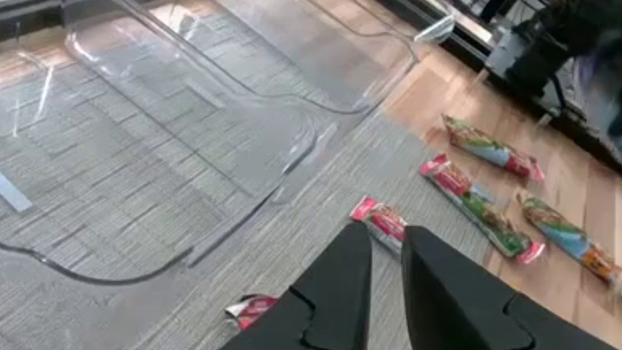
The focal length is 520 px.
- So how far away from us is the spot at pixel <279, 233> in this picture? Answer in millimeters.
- 381 millimeters
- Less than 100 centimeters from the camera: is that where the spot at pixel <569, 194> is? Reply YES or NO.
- YES
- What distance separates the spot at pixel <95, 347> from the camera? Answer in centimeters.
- 27.8 centimeters
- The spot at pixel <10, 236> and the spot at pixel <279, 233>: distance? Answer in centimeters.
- 16.5 centimeters
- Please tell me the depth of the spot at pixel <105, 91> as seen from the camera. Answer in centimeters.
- 40.8 centimeters
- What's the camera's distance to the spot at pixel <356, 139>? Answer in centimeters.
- 50.0 centimeters
